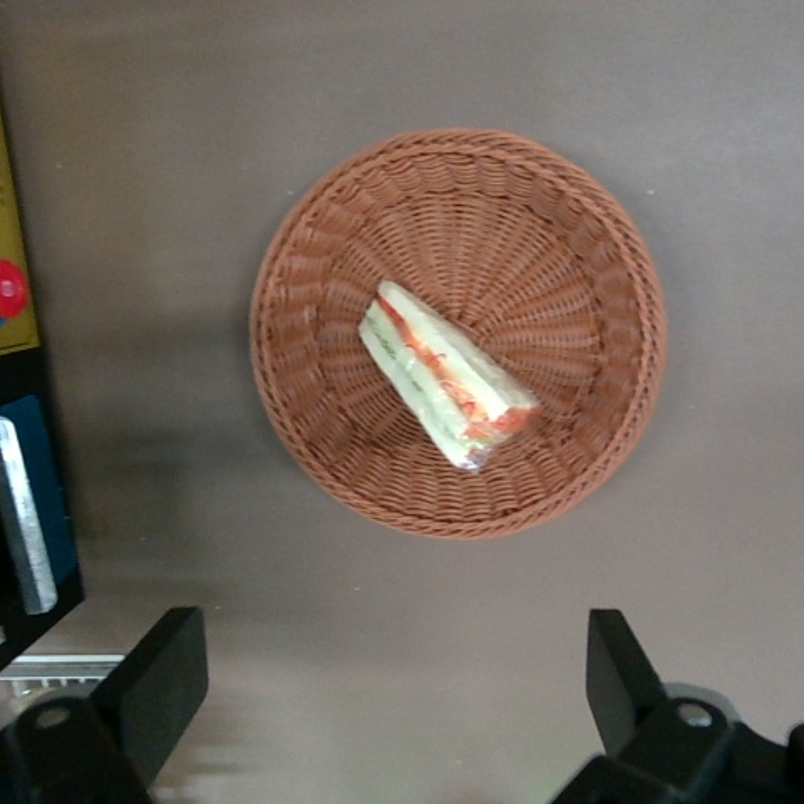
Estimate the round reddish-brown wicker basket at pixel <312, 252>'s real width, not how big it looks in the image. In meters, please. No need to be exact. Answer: 0.29 m
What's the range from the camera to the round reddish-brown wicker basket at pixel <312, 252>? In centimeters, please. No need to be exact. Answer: The round reddish-brown wicker basket at pixel <312, 252> sits about 47 cm away.
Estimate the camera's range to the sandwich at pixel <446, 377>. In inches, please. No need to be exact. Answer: 17 in, roughly.
